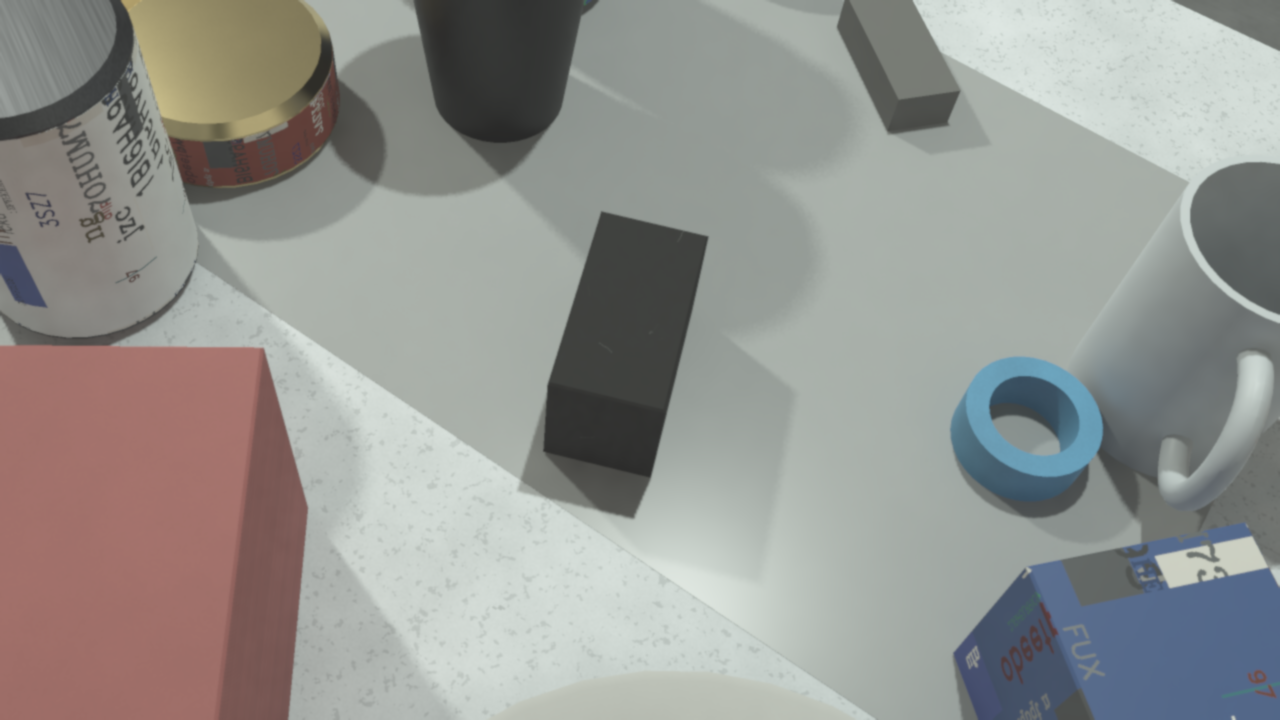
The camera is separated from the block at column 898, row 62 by 542 millimetres.
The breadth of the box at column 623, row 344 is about 39 millimetres.
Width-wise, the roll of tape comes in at 47 millimetres.
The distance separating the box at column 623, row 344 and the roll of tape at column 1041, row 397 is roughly 159 millimetres.
